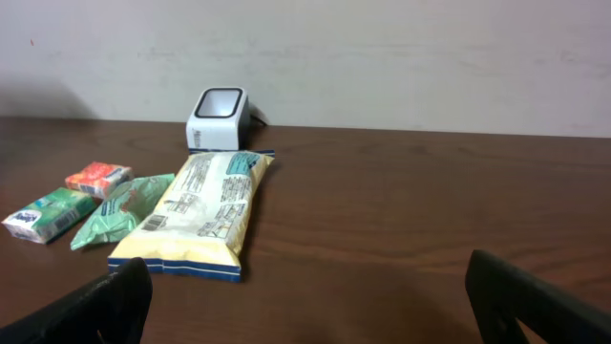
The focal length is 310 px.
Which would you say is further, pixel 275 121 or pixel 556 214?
pixel 275 121

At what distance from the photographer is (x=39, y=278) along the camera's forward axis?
31.4 centimetres

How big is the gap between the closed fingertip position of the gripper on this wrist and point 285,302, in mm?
204

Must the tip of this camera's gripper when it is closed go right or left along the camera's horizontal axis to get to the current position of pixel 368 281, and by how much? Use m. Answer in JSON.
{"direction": "right", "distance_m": 0.064}

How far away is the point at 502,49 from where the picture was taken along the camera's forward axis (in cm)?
49.1

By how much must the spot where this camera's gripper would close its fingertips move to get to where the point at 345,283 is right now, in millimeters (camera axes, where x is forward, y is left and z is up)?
(202, -41, -73)

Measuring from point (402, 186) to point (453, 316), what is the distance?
0.20m

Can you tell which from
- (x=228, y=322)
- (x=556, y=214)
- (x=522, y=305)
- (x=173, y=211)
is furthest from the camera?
(x=556, y=214)

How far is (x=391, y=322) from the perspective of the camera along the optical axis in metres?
0.26

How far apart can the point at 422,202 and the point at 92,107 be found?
2.319 ft

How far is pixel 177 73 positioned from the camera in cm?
60.5

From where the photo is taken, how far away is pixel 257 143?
1.862 ft

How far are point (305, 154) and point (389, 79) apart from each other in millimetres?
200

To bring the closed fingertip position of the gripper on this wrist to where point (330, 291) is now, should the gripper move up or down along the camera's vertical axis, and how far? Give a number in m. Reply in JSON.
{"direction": "down", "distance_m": 0.078}

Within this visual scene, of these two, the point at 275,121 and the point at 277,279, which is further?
the point at 275,121

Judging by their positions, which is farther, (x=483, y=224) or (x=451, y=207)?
(x=451, y=207)

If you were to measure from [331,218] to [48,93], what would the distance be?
0.71 metres

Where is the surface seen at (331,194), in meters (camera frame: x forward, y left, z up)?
(0.422, -0.039, -0.032)

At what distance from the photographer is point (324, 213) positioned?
388 mm

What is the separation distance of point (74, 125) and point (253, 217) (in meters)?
0.56

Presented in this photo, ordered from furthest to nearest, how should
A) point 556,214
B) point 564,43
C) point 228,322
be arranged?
point 564,43, point 556,214, point 228,322

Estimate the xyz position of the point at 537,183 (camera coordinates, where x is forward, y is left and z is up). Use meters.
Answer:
(0.426, -0.325, -0.018)

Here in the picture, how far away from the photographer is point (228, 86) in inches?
23.66

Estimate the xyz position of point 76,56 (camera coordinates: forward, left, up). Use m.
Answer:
(0.622, 0.459, 0.231)

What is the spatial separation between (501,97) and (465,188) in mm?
221

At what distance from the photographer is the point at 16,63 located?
25.75 inches

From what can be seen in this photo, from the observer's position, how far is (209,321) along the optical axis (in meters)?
0.27
